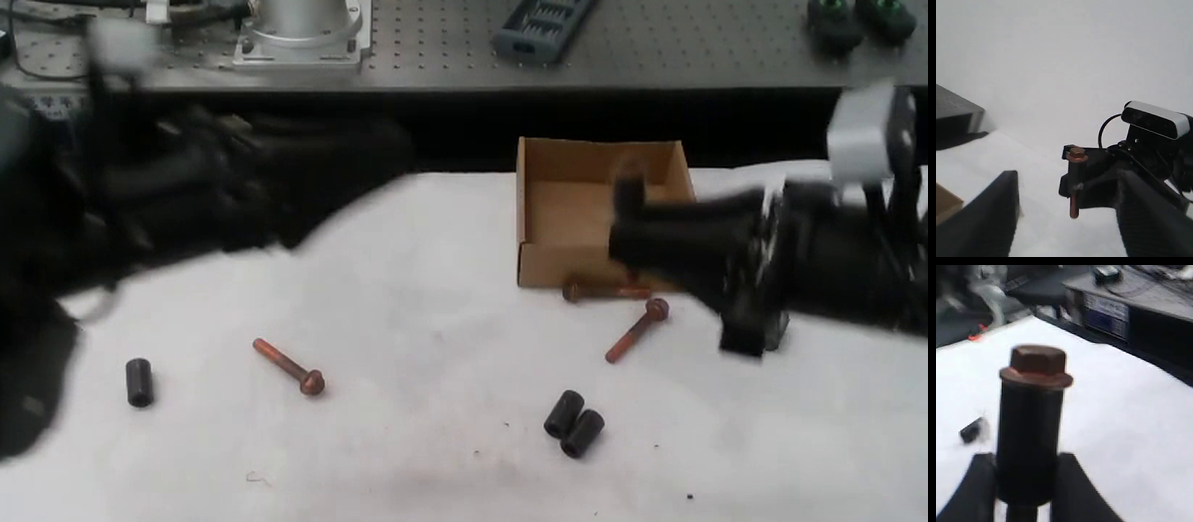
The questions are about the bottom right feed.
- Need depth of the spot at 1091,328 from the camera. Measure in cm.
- 79.9 centimetres
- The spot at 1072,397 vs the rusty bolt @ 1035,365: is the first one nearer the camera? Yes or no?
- no
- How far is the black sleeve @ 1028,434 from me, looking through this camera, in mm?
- 104 millimetres
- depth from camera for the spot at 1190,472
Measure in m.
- 0.401 metres
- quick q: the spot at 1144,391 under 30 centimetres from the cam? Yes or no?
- no
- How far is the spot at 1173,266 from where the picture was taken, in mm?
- 745 millimetres
